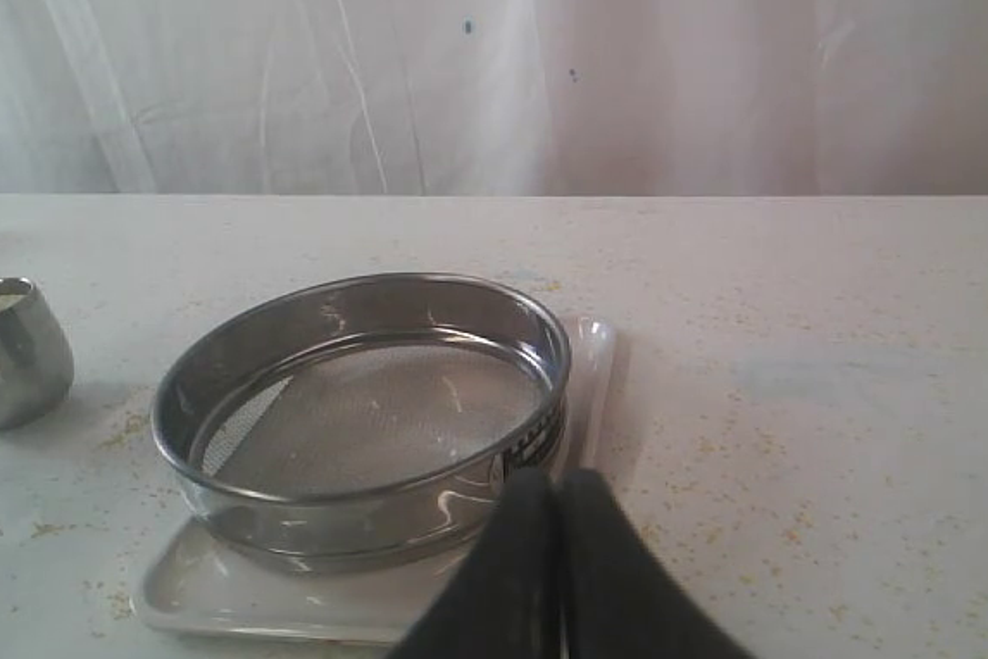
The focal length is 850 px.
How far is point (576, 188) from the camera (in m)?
0.847
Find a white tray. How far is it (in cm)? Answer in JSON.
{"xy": [206, 590], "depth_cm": 37.5}
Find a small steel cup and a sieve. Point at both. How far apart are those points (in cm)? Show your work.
Small steel cup: pixel (30, 349), depth ≈ 50.9 cm
Sieve: pixel (343, 430), depth ≈ 47.4 cm
Offset across the image ≈ 19.8 cm
Depth offset = 50.9 − 47.4 = 3.5 cm
Distance = √(offset across the image² + depth offset²) = √(19.8² + 3.5²) = 20.1 cm
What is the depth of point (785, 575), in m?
0.349
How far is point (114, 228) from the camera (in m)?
0.837
